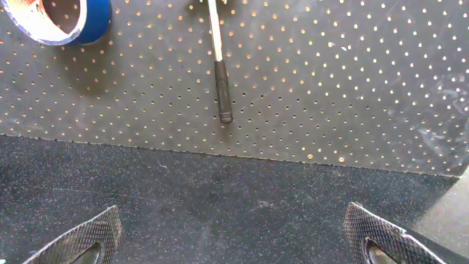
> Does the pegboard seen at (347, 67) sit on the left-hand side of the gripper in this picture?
No
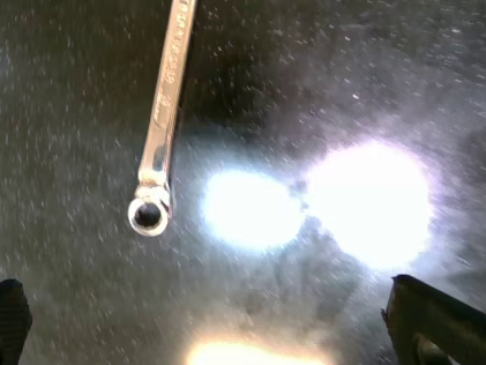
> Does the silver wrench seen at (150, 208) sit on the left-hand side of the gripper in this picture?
Yes
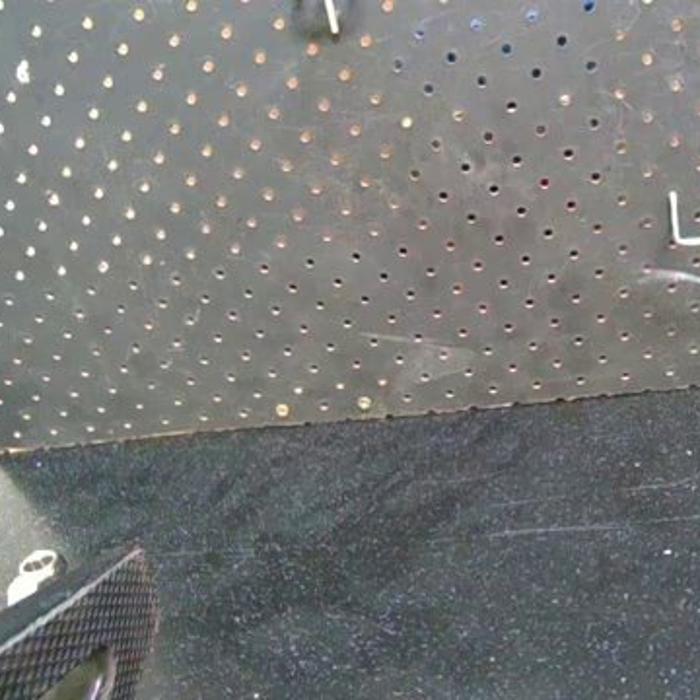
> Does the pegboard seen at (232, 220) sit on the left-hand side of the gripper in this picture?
Yes
